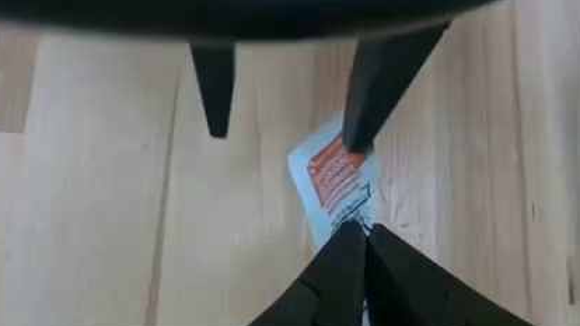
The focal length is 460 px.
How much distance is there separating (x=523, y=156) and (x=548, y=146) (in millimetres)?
11

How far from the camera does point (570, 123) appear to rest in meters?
0.16

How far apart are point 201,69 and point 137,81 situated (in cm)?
5.3

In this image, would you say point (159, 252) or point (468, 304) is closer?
point (468, 304)

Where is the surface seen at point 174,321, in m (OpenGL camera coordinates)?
(-0.034, -0.047, -0.137)

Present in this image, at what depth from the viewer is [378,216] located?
148 millimetres

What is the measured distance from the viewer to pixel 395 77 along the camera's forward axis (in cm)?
10.0

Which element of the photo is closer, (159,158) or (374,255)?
(374,255)

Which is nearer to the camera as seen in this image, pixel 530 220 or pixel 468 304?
pixel 468 304

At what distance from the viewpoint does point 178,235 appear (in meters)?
0.14

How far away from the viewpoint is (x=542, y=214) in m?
0.15

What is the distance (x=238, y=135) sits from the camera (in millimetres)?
148

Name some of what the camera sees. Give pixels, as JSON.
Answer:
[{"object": "orange-marked packet", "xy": [336, 182]}]

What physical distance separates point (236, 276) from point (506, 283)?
9.0 cm

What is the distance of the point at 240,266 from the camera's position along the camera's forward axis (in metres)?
0.14

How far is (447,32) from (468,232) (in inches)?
2.85

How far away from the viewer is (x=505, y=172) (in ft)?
0.51

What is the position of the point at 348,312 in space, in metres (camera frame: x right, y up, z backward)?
(0.008, -0.021, -0.063)
